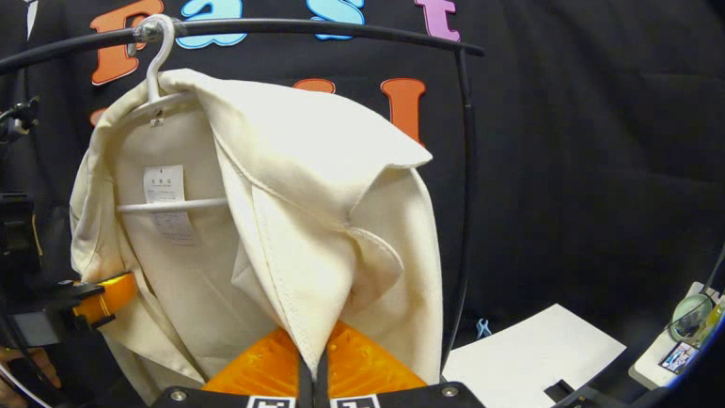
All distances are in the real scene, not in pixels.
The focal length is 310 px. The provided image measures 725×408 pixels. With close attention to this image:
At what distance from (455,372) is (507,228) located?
77.5 centimetres

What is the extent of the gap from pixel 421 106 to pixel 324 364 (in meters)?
1.02

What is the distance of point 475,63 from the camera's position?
995 mm

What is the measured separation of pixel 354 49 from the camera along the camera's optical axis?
85.8 cm

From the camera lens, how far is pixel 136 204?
22.9 cm

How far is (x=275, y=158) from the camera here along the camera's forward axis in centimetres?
13.9

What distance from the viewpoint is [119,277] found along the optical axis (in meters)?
0.21

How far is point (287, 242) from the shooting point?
133 mm

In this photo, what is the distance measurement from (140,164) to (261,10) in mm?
848

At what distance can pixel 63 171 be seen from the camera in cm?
66.0

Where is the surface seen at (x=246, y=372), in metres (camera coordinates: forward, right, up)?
(0.089, -0.039, -0.073)

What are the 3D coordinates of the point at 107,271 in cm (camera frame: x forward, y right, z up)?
(20.8, -24.2, -8.4)

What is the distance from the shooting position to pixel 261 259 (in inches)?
5.00

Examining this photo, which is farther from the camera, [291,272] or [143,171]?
[143,171]

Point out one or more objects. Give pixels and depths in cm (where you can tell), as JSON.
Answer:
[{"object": "vertical black rack post", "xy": [468, 200], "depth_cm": 47.0}, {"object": "black rail", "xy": [289, 26], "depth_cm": 24.8}, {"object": "cream shirt", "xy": [307, 180], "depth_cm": 13.5}, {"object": "white sheet", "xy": [533, 356]}]

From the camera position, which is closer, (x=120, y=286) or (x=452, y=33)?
(x=120, y=286)

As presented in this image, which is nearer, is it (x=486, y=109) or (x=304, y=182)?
(x=304, y=182)

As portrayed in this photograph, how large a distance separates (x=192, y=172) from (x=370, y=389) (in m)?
0.23
